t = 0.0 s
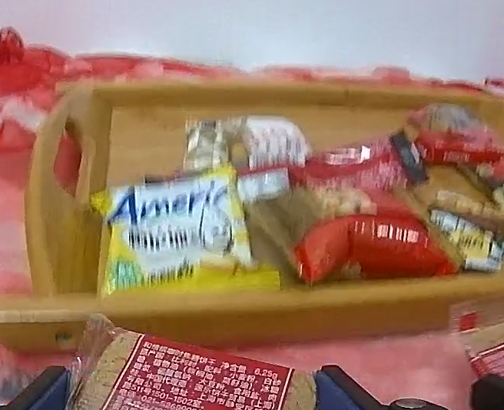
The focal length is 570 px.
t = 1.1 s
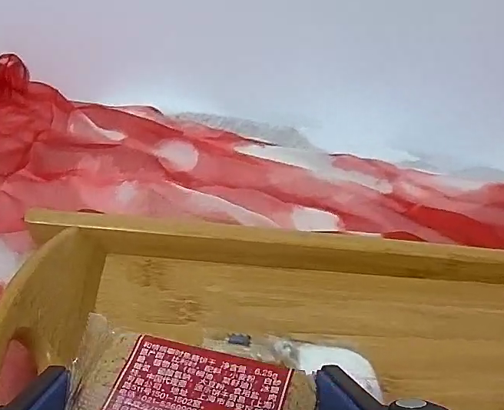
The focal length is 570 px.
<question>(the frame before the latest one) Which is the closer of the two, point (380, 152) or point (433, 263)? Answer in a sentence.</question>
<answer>Point (433, 263) is closest.</answer>
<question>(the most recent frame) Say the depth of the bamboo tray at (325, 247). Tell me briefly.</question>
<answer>About 292 mm from the camera.</answer>
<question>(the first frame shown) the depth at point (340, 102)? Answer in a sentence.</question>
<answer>The camera is 452 mm from point (340, 102).</answer>
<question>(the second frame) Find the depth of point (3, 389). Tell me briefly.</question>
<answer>195 mm or so.</answer>
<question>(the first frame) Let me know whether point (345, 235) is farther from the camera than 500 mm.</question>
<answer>No.</answer>
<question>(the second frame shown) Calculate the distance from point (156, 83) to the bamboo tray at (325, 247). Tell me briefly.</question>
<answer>Around 264 mm, point to point.</answer>
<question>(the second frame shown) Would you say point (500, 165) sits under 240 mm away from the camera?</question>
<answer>No.</answer>
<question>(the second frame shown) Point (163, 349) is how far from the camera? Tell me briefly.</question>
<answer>Estimated at 152 mm.</answer>
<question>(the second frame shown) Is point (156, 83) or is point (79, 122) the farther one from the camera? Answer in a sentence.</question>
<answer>That would be point (156, 83).</answer>
